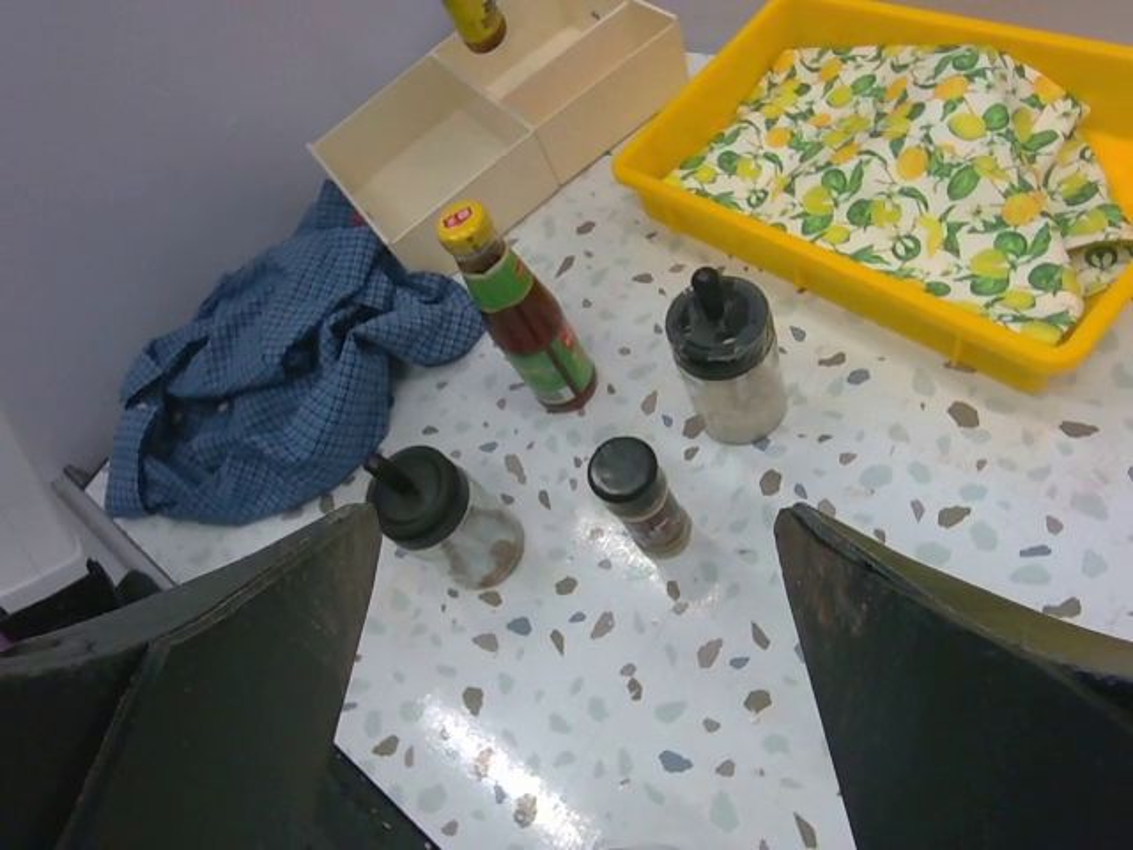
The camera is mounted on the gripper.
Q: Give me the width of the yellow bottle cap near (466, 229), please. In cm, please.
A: 3.1 centimetres
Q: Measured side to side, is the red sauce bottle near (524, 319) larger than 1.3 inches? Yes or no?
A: Yes
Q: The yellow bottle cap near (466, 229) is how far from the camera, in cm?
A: 39.9 centimetres
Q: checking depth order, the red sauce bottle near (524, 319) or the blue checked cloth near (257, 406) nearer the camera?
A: The red sauce bottle
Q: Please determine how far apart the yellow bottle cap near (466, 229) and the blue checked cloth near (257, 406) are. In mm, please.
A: 305 millimetres
